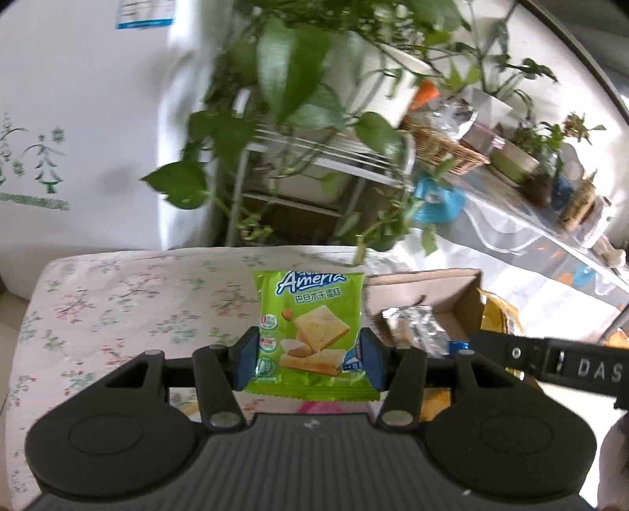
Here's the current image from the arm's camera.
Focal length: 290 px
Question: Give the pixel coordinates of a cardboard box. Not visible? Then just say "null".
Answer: (433, 285)

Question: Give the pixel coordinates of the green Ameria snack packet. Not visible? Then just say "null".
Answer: (311, 330)

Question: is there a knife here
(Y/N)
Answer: N

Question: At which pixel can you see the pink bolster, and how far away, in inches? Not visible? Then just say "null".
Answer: null

